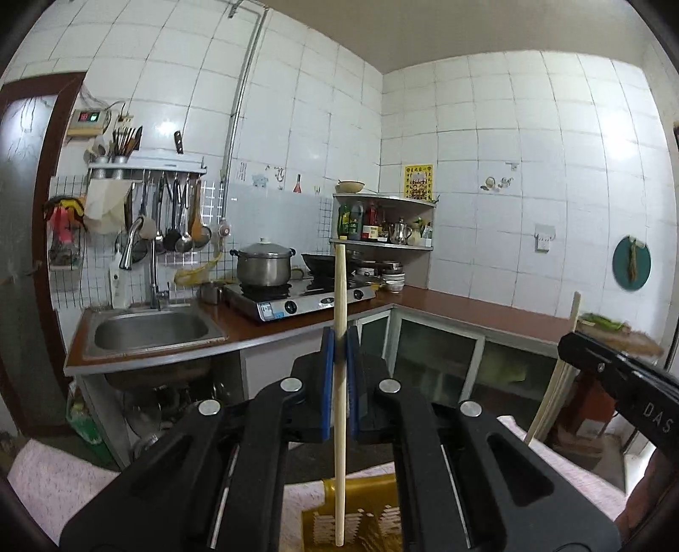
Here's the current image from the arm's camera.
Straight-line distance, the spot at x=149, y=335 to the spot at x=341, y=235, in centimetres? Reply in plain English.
The vector from the spot at x=149, y=335 to the spot at x=341, y=235 has a length of 141.8cm.
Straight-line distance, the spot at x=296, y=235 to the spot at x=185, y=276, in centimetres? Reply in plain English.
The vector from the spot at x=296, y=235 to the spot at x=185, y=276 has a length of 75.5cm.
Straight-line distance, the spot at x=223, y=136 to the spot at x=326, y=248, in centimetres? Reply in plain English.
The vector from the spot at x=223, y=136 to the spot at x=326, y=248 has a length of 103.3cm.
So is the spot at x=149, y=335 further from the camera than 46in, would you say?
Nope
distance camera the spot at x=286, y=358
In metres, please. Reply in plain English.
The z-distance from the camera to the spot at x=286, y=358 is 1.041m.
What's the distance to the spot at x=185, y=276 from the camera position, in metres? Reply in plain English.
The estimated depth of the spot at x=185, y=276 from the camera is 1.111m.
